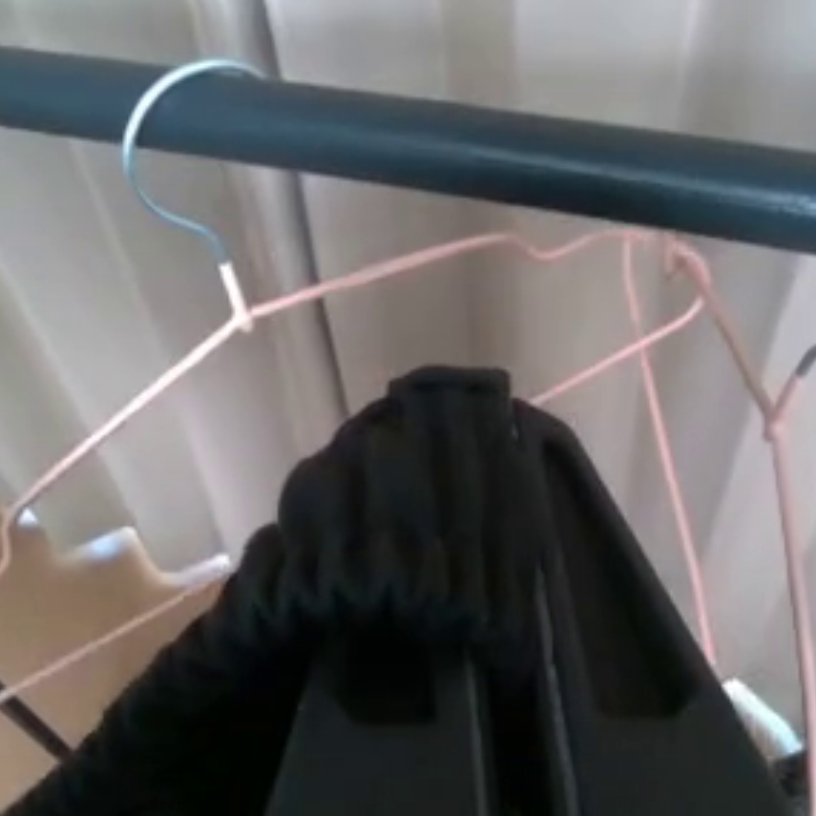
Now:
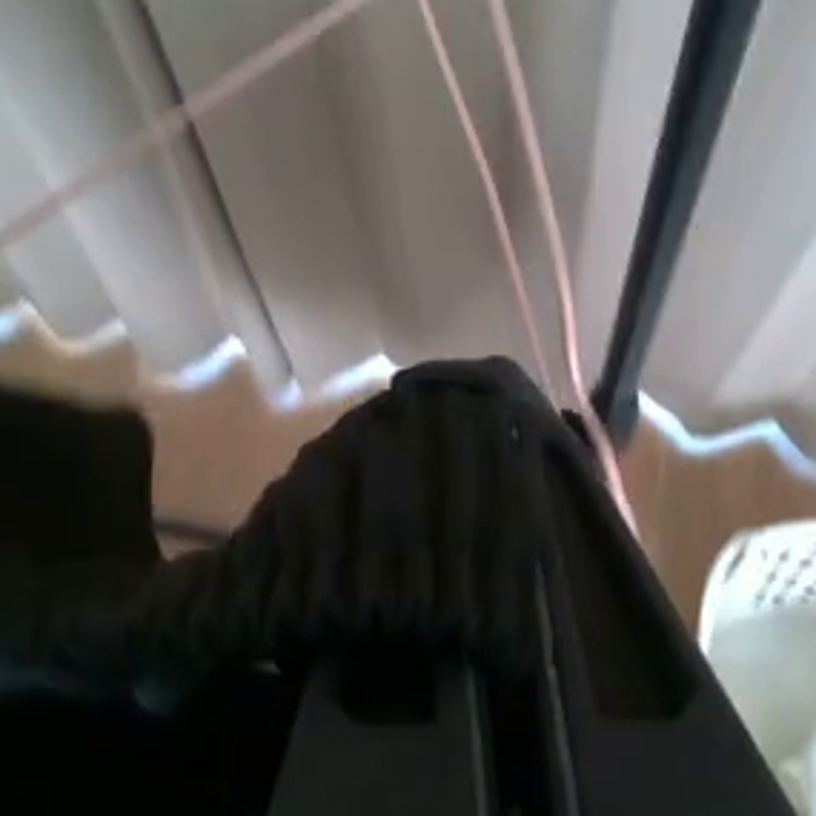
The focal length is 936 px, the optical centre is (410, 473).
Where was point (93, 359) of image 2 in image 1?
[188, 590]
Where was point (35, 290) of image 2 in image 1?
[141, 519]
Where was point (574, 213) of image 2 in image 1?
[701, 517]
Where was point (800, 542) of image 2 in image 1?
out of view
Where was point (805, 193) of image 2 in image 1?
out of view
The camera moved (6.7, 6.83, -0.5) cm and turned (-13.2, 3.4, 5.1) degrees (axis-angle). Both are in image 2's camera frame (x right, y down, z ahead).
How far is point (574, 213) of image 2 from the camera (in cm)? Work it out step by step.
Same point in image 1: (701, 517)
Lens distortion: small
Corrected for the turn = (701, 517) rotated by (13.2, -3.4, -5.1) degrees = (639, 277)
Shift in x = 639 - 574 = 65 px
Pixels from centre = 639 - 410 = 229 px
Depth = (focal length * move right - pixels from centre * move ahead) / shift = (936 * 6.7 - 229 * (-0.5)) / 65 = (6271.2 - (-114.5)) / 65 = 6385.7 / 65 = 98.2 cm
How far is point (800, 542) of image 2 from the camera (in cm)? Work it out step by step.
Same point in image 1: out of view, so can't triangulate
Estimated depth: about 103.4 cm
